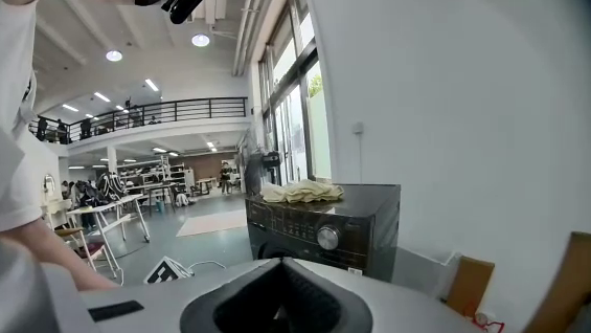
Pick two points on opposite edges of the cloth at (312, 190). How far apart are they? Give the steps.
True size ≈ 34.5 cm
Opposite edges: (260, 193), (341, 189)
Size in the image = √((341 − 260)² + (193 − 189)²) = 81 px
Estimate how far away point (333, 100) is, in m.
1.360
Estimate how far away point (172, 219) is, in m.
3.115
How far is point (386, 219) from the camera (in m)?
0.448
